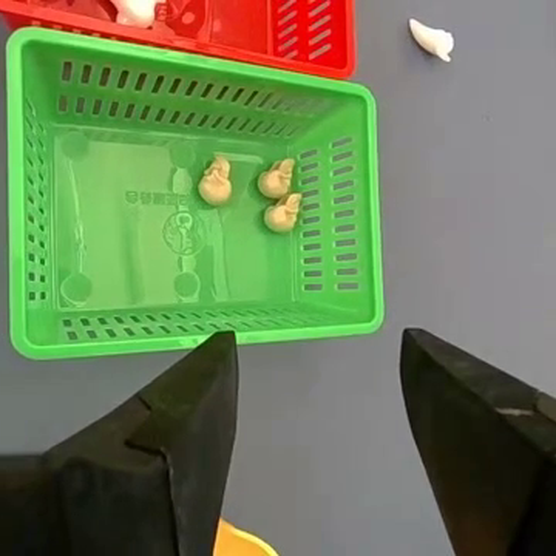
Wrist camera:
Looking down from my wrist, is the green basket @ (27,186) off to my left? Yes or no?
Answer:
Yes.
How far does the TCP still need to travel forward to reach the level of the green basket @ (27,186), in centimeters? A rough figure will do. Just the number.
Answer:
8
